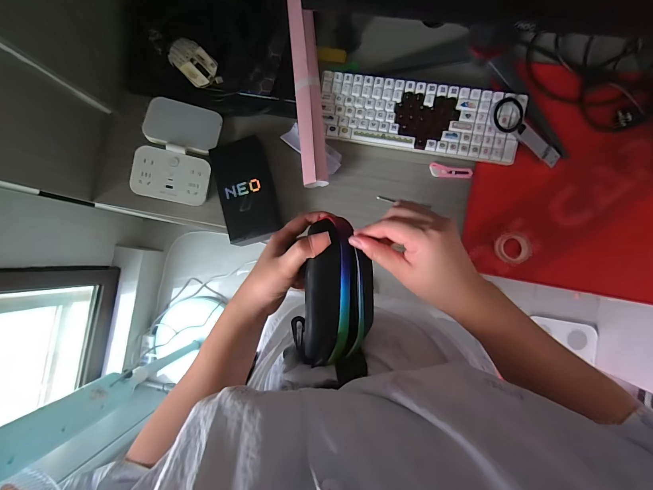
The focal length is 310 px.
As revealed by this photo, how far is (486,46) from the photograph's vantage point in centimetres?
55.4

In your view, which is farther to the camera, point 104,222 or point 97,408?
point 104,222

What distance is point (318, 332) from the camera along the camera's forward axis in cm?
31.2

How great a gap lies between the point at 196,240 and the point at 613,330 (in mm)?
1671

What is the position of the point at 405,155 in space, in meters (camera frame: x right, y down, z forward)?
(0.146, -0.164, 0.567)

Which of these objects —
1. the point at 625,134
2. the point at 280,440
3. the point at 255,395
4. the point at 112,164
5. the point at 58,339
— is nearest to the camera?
the point at 280,440

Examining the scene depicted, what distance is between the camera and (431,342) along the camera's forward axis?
38.6 cm

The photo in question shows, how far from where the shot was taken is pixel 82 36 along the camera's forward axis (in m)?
0.557

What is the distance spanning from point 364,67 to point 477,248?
0.411 m

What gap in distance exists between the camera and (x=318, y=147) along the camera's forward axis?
1.753 ft

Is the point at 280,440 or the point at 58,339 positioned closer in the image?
the point at 280,440

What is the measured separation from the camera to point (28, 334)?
1.034 meters

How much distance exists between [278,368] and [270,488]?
0.495ft

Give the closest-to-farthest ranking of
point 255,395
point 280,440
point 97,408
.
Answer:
point 280,440 < point 255,395 < point 97,408

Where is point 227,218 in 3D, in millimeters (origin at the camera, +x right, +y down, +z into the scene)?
(-179, -48, 557)

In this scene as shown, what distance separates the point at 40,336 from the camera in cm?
106.2

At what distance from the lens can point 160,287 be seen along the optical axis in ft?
4.369

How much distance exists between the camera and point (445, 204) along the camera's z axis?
56.9cm

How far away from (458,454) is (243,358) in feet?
0.748

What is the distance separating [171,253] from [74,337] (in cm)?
45.1

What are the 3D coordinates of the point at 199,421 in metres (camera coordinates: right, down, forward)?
(-0.093, 0.130, 0.227)

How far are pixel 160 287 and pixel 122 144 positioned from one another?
2.747ft

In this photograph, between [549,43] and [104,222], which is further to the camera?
[104,222]
